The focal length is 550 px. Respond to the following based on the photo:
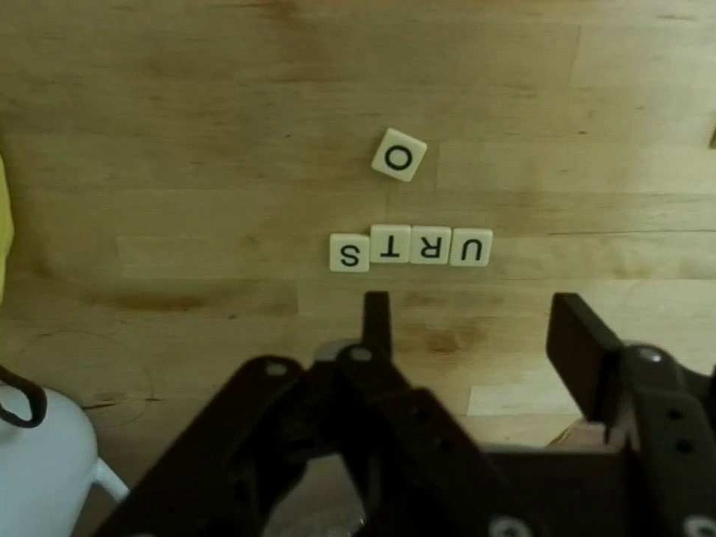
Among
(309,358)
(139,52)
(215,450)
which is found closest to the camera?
(215,450)

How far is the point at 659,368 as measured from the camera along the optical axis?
117 millimetres

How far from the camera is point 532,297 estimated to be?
0.908ft

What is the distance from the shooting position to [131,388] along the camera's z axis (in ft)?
0.976

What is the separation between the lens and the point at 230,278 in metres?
0.265

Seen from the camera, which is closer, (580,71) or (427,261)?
(580,71)

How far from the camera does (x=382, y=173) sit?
0.241 metres

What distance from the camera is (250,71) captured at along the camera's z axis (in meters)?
0.217

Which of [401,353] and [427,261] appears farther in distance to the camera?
[401,353]

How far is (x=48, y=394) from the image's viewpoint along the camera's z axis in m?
0.290

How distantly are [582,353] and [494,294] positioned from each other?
13.3cm

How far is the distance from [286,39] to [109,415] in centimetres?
22.4

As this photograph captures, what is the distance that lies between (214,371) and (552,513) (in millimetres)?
238

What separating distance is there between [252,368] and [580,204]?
0.190 metres

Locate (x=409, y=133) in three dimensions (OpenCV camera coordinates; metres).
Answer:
(0.022, -0.057, 0.232)

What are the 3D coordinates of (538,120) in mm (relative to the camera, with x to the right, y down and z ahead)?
(77, -63, 231)

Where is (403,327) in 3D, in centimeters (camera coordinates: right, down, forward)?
(2.4, 3.0, 28.4)

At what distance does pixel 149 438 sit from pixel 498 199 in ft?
0.770

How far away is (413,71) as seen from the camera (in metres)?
0.219

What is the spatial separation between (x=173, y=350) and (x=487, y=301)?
0.164m

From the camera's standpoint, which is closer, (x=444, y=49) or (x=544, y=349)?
(x=444, y=49)

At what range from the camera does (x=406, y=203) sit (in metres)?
0.249

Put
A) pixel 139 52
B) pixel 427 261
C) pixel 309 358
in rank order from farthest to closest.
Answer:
pixel 309 358 > pixel 427 261 > pixel 139 52
